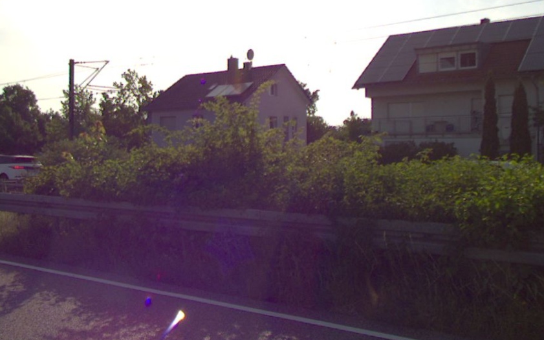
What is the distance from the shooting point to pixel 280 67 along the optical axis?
180 feet

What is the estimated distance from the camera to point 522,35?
4237 centimetres

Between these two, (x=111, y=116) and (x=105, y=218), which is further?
(x=111, y=116)

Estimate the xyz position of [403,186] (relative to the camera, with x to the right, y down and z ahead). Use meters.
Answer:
(1.35, 0.16, 7.02)

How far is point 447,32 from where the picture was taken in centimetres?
4632

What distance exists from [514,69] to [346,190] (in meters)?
35.5

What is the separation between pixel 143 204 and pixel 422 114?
37.6 m

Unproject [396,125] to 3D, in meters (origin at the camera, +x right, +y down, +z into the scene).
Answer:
(8.11, -2.88, 44.50)

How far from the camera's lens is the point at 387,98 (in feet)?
147

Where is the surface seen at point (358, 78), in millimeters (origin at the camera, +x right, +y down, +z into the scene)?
(5708, -6041, 44864)

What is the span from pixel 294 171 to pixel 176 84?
5316 cm

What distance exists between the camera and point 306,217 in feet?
22.5

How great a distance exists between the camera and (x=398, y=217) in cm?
637

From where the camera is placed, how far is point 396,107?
4474cm

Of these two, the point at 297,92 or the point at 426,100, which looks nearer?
the point at 426,100

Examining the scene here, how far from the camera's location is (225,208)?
7.42m

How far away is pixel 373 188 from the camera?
6.99 m

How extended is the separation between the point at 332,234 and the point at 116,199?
3.16m

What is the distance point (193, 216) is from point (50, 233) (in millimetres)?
3185

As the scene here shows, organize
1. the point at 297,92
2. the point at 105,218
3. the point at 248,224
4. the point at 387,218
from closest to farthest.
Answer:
1. the point at 387,218
2. the point at 248,224
3. the point at 105,218
4. the point at 297,92

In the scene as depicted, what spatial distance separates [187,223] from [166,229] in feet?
0.89

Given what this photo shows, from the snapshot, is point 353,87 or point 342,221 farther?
point 353,87

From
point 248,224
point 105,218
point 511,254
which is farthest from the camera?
point 105,218
